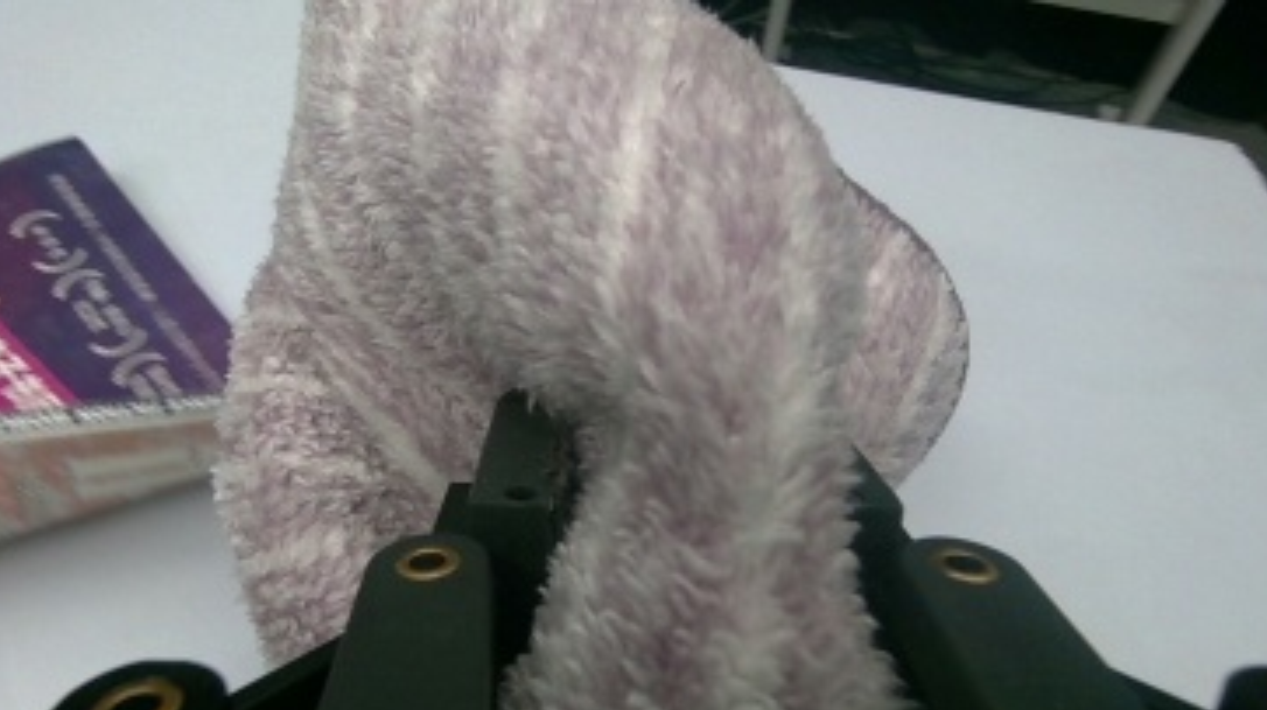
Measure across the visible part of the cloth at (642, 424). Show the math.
Real size ≈ 11.2 cm
Endpoints: (234, 373), (918, 460)
Size in the image = sqrt((918 - 234)^2 + (460 - 373)^2) = 690 px
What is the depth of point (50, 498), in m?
0.169
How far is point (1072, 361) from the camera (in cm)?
23.4
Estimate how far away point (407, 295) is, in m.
0.099
